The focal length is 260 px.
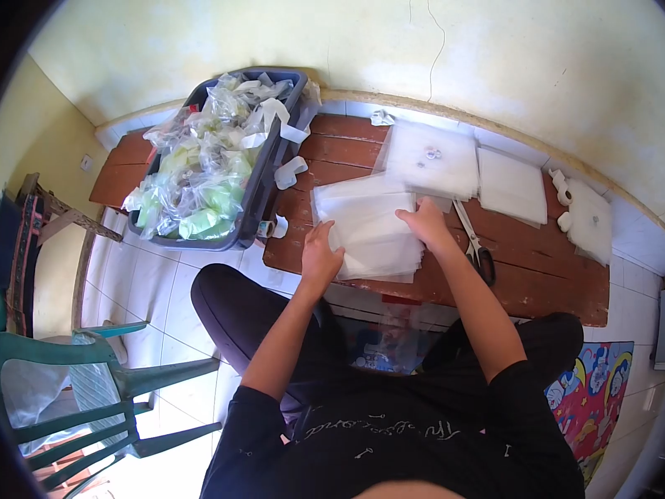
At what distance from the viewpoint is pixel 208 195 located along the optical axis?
0.428 m

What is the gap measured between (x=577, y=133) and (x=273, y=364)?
90.2cm

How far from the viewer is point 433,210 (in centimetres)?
42.6

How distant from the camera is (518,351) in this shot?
281mm

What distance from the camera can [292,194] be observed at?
0.583m

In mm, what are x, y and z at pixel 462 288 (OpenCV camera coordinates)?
(197, 59, 348)

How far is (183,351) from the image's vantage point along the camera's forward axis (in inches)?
32.51

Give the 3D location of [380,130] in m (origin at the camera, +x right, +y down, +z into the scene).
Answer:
(0.116, -0.308, 0.597)

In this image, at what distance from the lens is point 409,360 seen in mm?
698

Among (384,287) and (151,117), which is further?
(151,117)

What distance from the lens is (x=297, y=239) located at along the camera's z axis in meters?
0.552

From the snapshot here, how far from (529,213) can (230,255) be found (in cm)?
95.8

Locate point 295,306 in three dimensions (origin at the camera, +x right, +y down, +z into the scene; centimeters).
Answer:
(-6.2, 9.5, 41.5)

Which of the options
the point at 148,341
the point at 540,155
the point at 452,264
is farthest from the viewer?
the point at 148,341

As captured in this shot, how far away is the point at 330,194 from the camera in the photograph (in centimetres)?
56.0

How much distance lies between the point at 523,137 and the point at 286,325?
74.4cm

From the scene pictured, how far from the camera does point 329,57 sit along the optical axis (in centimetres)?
50.2

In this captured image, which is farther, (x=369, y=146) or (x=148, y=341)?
(x=148, y=341)

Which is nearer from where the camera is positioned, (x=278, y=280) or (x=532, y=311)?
(x=532, y=311)

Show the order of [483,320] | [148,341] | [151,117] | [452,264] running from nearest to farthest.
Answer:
[483,320]
[452,264]
[151,117]
[148,341]

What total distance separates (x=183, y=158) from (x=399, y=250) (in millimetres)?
515

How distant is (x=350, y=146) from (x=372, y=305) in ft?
1.550

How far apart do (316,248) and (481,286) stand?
28.8 cm
